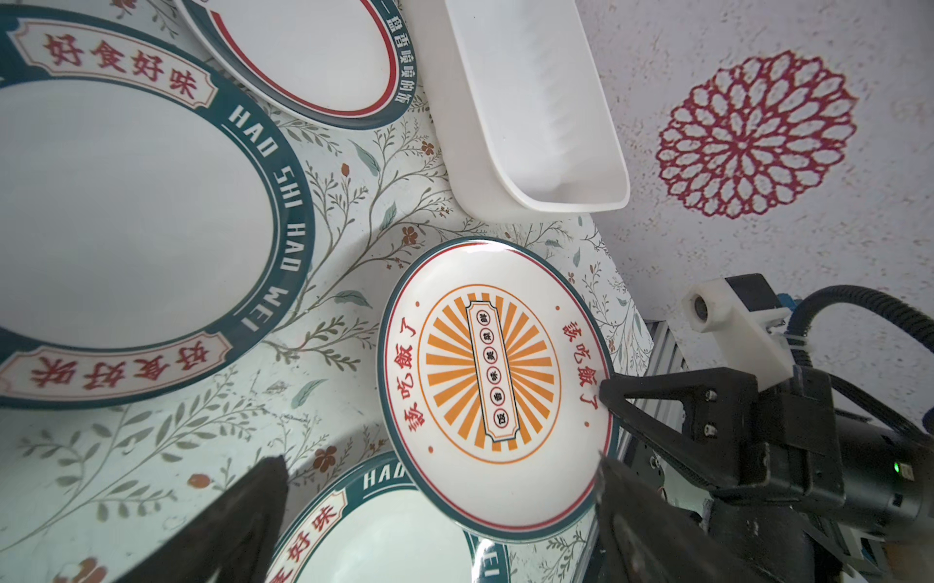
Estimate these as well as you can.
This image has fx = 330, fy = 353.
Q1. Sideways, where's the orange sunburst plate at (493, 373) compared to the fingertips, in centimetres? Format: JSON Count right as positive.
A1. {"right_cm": 3.4}

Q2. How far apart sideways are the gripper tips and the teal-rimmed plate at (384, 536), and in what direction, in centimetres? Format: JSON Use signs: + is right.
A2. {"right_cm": -3.9}

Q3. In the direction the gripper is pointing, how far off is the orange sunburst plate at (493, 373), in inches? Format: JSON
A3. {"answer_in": 4.6}

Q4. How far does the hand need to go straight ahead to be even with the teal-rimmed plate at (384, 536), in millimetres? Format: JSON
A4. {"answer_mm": 58}

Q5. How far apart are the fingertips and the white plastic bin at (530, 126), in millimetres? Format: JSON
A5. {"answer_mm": 405}

